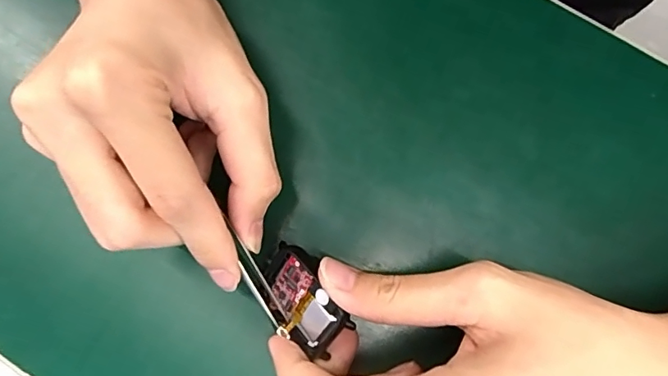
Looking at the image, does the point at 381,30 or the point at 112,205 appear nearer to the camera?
the point at 112,205

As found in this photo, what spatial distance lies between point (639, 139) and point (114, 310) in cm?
27.8

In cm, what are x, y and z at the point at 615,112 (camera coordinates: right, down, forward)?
(14.8, -4.0, 25.7)

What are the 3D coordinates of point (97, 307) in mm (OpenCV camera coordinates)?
(-114, 57, 236)

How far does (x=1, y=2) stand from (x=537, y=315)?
0.998ft

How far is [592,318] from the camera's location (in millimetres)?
179

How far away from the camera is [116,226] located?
0.176 metres

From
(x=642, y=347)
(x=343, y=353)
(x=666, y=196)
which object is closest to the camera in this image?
(x=642, y=347)

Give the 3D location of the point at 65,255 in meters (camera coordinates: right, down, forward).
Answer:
(-0.131, 0.033, 0.240)

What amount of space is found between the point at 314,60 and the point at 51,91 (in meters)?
0.130

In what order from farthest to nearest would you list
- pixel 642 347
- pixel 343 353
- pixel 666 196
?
pixel 666 196 → pixel 343 353 → pixel 642 347

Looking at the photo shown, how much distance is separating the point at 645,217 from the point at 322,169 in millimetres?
162

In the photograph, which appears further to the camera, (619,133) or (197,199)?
(619,133)

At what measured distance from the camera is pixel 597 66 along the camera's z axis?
0.258 metres

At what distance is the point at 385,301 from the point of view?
0.637ft

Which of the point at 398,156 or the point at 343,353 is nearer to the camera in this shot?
the point at 343,353

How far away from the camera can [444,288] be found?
0.188 meters

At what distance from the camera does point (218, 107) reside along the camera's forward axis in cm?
19.5

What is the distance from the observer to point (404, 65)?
25.4cm

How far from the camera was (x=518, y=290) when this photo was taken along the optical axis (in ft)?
0.597

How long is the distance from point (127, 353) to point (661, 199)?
27.2cm

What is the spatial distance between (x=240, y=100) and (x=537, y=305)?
138 mm

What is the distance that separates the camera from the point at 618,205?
0.245 metres
